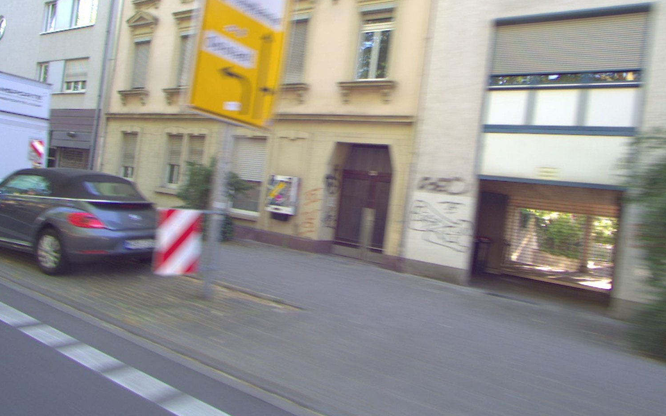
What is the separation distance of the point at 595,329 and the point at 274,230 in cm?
835

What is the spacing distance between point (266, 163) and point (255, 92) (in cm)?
709

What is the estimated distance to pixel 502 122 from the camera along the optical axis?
31.3 ft

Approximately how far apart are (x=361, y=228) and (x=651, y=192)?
6833mm

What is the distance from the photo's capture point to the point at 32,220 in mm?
6587

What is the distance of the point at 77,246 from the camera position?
613cm

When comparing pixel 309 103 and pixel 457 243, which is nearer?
pixel 457 243

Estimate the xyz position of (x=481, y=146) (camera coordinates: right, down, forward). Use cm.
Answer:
(332, -133, 971)

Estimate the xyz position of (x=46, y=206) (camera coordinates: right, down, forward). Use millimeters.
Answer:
(-4206, -27, 6563)

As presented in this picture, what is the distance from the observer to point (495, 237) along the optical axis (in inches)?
527

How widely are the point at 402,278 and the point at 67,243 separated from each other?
636cm

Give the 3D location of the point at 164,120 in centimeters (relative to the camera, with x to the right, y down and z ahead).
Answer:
(-596, -300, 1574)

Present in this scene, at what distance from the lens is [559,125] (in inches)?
352

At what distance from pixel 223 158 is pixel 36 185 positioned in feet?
24.4

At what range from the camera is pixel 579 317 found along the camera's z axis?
7.95m

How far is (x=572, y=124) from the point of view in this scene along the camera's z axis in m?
8.81

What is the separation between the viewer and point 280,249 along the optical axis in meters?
12.1

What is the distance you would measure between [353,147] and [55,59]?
52.1 ft

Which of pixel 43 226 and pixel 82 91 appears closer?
pixel 43 226

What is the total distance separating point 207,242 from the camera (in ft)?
38.0

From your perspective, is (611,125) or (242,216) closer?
(611,125)

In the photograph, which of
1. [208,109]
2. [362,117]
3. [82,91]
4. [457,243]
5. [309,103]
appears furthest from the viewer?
[82,91]

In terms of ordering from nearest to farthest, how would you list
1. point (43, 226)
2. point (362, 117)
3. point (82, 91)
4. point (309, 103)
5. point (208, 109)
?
1. point (208, 109)
2. point (43, 226)
3. point (362, 117)
4. point (309, 103)
5. point (82, 91)
